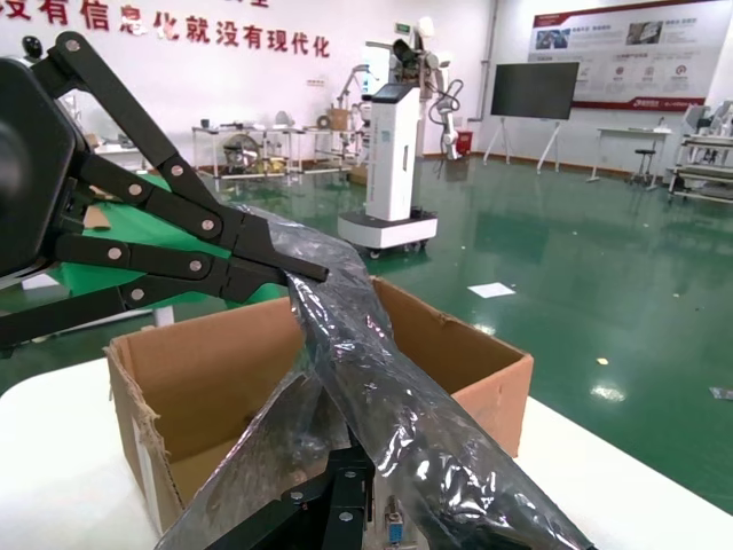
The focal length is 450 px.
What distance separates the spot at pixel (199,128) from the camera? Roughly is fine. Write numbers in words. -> five hundred eleven centimetres
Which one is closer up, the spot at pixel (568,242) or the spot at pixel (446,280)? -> the spot at pixel (446,280)
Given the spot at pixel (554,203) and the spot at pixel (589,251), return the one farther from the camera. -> the spot at pixel (554,203)
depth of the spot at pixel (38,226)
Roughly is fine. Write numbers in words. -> fifteen centimetres
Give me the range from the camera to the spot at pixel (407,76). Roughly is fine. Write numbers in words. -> three hundred eleven centimetres
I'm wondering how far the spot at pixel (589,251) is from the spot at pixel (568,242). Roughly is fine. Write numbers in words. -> twenty-three centimetres
